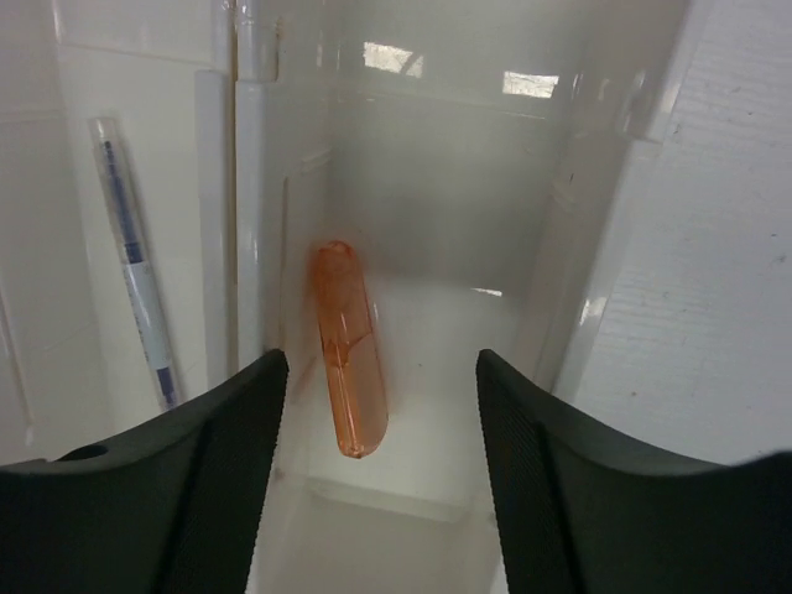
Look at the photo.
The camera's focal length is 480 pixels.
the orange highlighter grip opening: 22 mm
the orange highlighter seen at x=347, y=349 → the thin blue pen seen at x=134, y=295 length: 98 mm
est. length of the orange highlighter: 83 mm
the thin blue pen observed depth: 204 mm
